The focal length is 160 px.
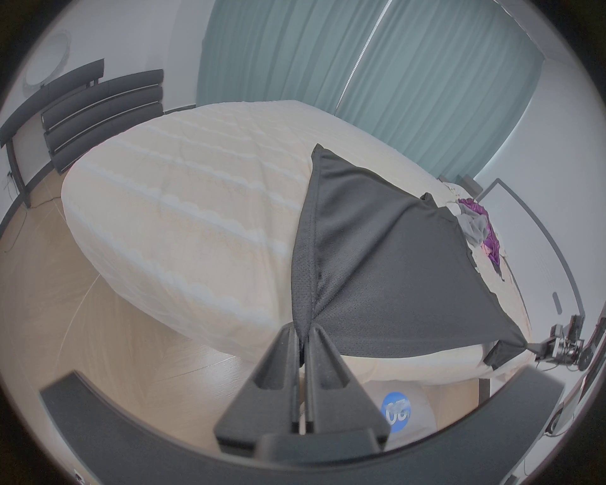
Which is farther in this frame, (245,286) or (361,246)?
(361,246)

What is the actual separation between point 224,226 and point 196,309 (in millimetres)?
89

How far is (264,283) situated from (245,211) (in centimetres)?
9.0

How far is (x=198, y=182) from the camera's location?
0.612 feet

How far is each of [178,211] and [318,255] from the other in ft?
0.54

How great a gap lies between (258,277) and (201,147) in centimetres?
26.3

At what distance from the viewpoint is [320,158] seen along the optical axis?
337 mm

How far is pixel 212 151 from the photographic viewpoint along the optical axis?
0.24 meters

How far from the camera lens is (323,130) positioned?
0.55 meters

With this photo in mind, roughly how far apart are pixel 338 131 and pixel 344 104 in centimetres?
92.0

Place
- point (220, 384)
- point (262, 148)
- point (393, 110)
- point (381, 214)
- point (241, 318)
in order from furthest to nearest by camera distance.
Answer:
1. point (393, 110)
2. point (220, 384)
3. point (262, 148)
4. point (381, 214)
5. point (241, 318)

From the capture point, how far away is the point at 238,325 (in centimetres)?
13.5

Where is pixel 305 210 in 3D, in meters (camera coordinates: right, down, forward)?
(0.004, -0.041, 0.210)

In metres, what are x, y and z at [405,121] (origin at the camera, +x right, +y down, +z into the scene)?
(0.935, -1.102, 1.123)

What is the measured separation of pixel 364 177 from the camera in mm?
332

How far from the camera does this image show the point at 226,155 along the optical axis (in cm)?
24.5

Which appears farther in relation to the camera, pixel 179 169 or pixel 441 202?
pixel 441 202

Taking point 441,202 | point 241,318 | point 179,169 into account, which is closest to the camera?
point 241,318

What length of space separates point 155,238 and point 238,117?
0.44 m

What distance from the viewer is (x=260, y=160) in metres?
0.26

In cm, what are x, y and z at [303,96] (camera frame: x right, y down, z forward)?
(0.6, -136.9, 122.0)

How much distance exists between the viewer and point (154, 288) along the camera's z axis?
0.426ft

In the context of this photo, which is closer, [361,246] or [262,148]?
[361,246]
